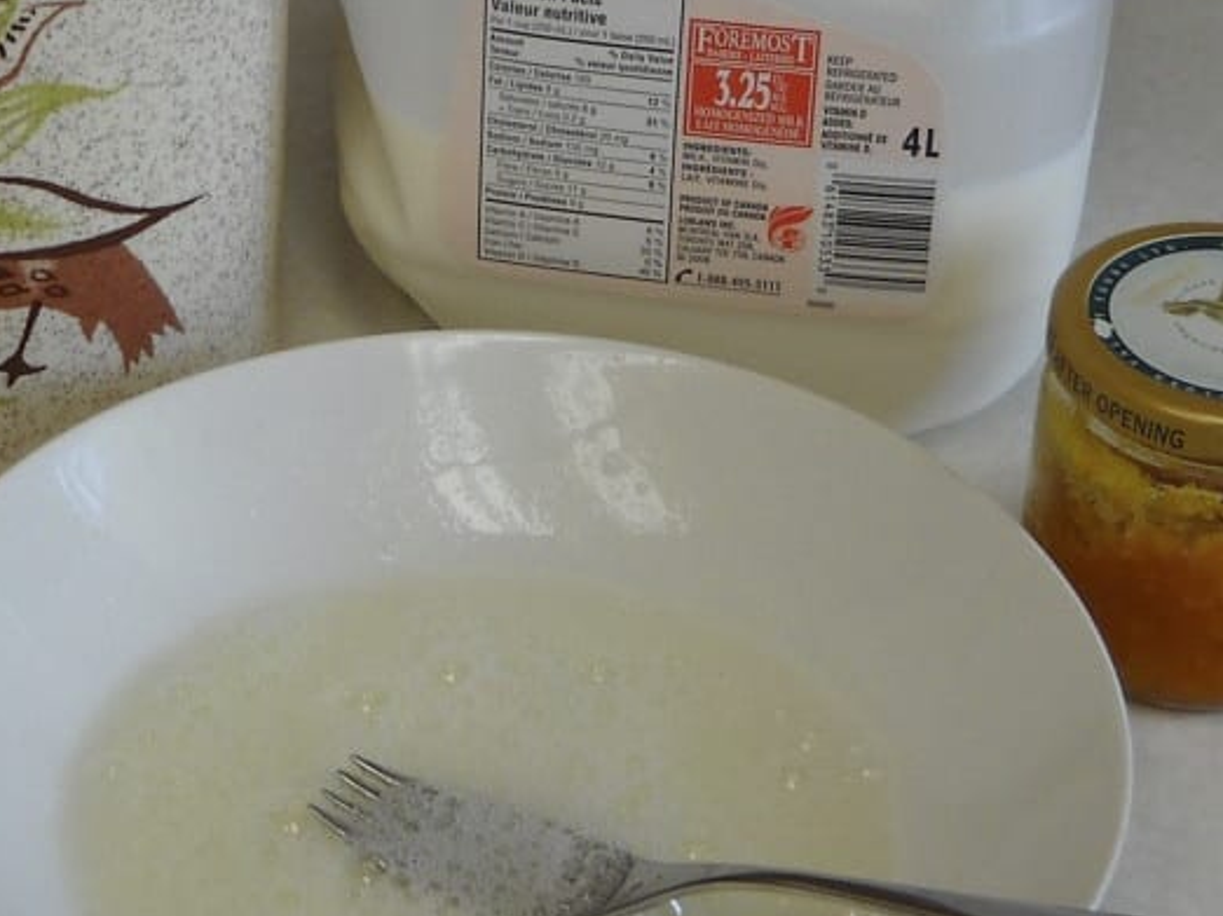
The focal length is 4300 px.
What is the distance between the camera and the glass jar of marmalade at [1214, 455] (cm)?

72.9cm

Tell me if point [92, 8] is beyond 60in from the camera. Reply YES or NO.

NO

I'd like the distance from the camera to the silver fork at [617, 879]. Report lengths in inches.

28.0in

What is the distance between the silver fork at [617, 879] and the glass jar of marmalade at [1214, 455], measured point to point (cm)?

12.5cm

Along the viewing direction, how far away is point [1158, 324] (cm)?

74.9cm

